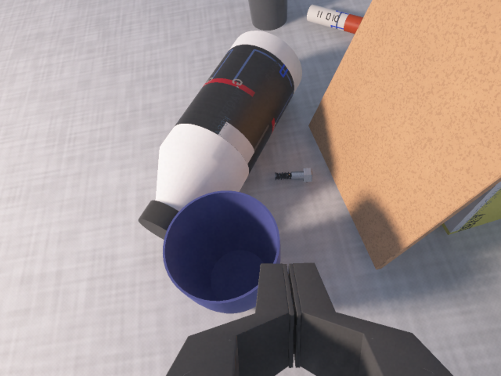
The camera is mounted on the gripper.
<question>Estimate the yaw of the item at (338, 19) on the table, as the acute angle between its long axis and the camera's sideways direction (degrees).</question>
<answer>32</answer>
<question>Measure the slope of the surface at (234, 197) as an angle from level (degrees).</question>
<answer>89</answer>
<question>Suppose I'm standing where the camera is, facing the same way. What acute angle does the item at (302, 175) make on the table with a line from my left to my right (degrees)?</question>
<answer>2</answer>
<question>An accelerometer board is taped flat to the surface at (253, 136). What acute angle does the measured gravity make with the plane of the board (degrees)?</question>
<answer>25</answer>
